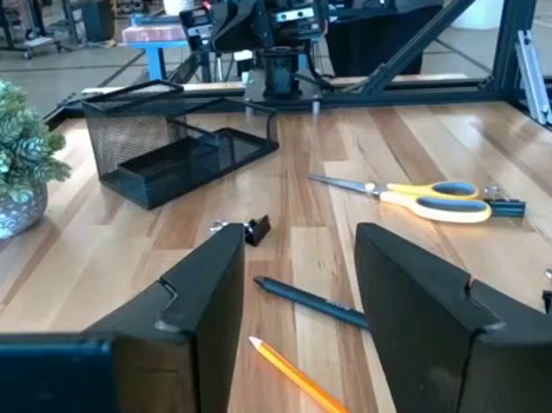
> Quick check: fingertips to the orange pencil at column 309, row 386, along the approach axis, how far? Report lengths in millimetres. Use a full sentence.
In the pointing direction, the distance still to close between the jaws and the orange pencil at column 309, row 386 is 109 millimetres.
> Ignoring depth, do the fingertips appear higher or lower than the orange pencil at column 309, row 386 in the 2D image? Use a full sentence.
The fingertips are higher in the 2D image.
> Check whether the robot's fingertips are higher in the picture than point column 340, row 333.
Yes.
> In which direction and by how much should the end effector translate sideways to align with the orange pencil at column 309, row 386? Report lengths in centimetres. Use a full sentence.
The left-right offset of the orange pencil at column 309, row 386 with respect to the end effector is 1.4 centimetres right.
